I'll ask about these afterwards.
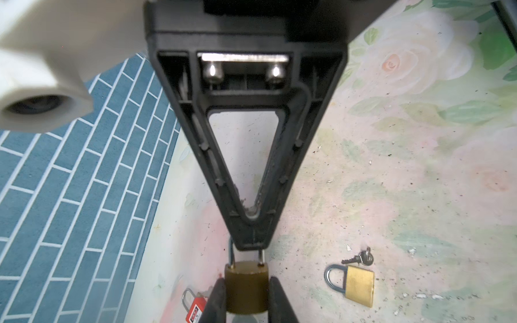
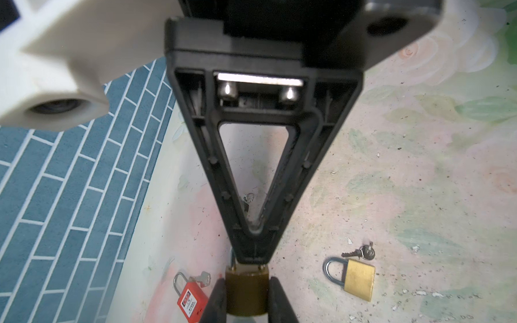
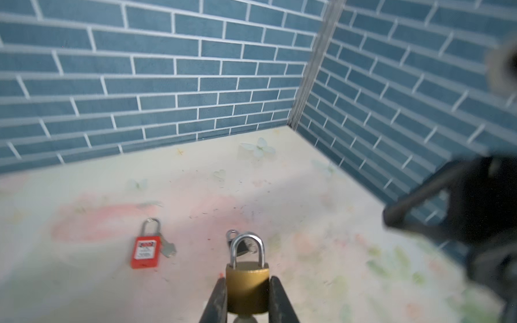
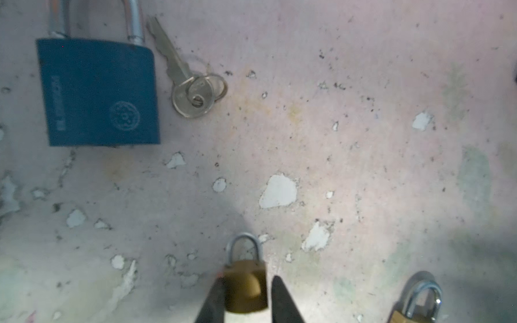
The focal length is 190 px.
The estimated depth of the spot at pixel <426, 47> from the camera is 12.7 cm.
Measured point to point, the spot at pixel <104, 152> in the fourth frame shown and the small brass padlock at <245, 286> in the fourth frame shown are 8.4 cm apart.
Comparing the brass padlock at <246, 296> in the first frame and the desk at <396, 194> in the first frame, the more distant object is the desk.
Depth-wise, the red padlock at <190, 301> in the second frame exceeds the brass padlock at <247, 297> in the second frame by 22.7 cm.
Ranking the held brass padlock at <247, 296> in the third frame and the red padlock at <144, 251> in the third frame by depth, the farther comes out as the red padlock.
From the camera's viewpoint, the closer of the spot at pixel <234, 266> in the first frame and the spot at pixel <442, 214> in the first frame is the spot at pixel <234, 266> in the first frame.
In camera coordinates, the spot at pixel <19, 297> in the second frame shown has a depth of 33.4 cm.
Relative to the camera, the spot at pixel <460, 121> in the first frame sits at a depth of 24.7 cm.
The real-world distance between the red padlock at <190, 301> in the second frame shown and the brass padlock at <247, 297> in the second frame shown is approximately 30.1 cm.
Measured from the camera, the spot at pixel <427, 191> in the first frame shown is 23.4 cm away.
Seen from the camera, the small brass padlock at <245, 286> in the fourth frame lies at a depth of 8.4 cm.
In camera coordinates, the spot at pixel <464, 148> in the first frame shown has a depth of 23.4 cm.
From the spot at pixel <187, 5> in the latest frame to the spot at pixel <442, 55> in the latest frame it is 15.0 cm.
